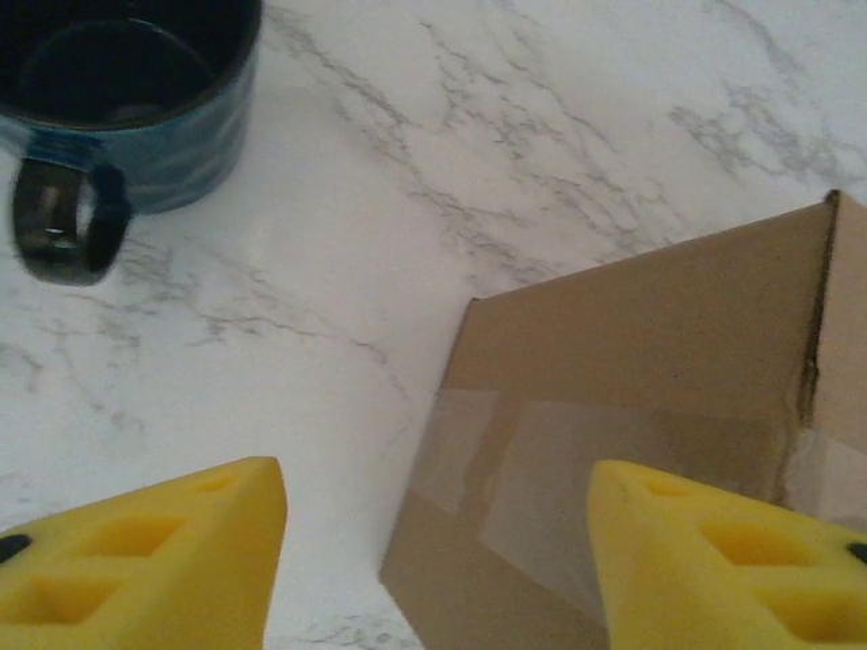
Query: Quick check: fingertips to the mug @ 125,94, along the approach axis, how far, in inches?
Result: Approximately 6.0 in.
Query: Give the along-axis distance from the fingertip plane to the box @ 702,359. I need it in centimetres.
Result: 3.5 cm along the approach axis.
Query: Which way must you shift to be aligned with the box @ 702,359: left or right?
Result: Right!
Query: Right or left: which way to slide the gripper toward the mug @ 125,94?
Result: I'd say left.
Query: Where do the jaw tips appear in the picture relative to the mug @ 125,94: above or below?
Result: The jaw tips appear below the mug @ 125,94 in the picture.
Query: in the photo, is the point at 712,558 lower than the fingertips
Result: Yes.
